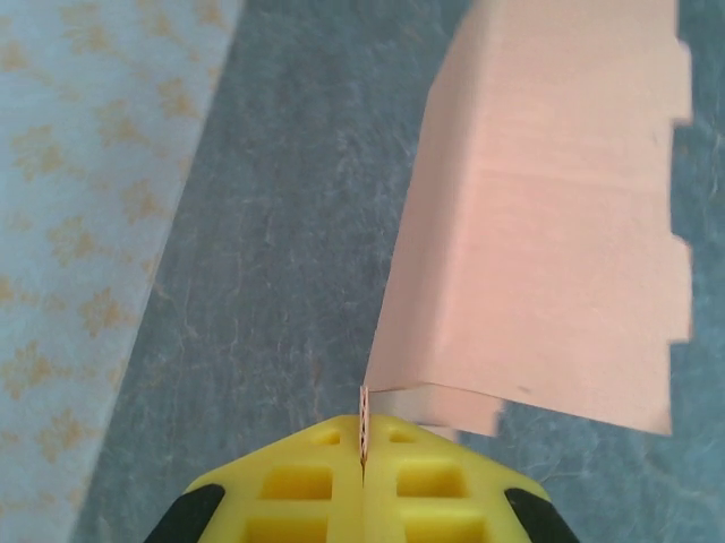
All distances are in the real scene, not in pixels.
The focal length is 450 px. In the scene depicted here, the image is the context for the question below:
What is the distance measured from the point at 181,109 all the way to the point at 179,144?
4.7 cm

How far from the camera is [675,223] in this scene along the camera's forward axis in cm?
35.8

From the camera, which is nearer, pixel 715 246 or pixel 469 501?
pixel 469 501

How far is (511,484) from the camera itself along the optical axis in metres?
0.064

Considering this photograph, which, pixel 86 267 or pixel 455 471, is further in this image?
pixel 86 267

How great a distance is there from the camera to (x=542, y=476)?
1.144ft

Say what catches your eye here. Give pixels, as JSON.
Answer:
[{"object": "paper box", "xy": [544, 226]}]

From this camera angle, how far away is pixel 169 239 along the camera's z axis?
0.567 meters

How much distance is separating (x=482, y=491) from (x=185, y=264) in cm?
53.6

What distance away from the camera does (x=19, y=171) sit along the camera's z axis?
1.419ft

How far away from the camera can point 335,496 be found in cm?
6.2

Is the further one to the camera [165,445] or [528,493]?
[165,445]

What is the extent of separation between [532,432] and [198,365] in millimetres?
350

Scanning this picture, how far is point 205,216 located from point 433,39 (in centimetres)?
33.8

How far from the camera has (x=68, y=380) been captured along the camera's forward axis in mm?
502

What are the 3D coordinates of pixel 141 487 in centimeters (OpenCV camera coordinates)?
(-23.8, 23.7, 48.7)

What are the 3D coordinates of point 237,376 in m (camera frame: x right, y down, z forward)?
(-0.128, 0.111, 0.476)

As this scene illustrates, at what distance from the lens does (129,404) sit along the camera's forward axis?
0.522 m
